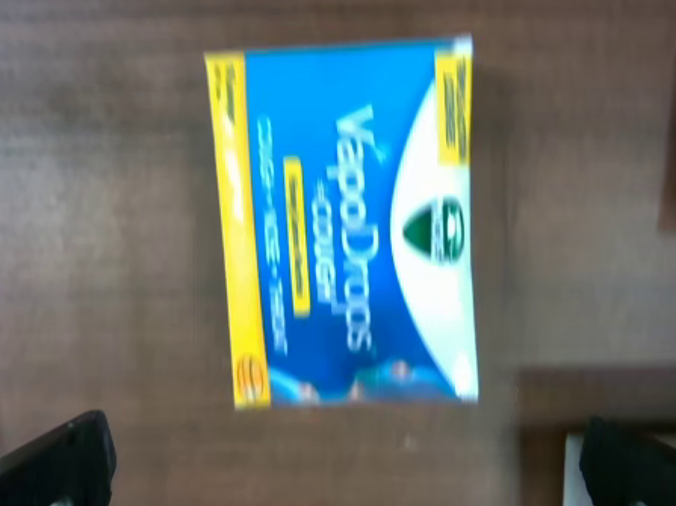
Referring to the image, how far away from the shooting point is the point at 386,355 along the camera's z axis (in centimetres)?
15.5

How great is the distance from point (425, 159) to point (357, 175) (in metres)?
0.021

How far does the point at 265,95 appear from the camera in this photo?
148mm

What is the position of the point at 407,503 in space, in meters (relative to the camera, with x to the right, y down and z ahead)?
(0.028, 0.102, 0.195)

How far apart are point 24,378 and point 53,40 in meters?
0.129

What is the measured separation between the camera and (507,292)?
183mm

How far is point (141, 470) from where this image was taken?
0.199 metres

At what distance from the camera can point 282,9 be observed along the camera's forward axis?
17.6 cm

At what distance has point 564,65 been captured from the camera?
173 mm

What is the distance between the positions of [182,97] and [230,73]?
4.0cm

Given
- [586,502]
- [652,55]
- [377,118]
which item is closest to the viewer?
[377,118]

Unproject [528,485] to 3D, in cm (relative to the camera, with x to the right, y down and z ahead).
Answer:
(7.7, 9.4, 19.2)

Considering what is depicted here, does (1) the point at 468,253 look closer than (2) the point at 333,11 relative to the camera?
Yes

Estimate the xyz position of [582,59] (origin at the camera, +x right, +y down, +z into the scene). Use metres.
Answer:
(0.088, -0.070, 0.172)

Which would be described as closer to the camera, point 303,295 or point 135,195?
point 303,295

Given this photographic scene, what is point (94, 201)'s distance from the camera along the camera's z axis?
0.615 feet

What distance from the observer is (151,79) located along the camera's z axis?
0.593ft

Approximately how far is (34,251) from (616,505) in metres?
0.202

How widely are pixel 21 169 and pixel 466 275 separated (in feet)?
0.545

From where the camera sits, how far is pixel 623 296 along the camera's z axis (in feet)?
0.595

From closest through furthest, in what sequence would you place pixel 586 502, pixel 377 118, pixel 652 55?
1. pixel 377 118
2. pixel 652 55
3. pixel 586 502
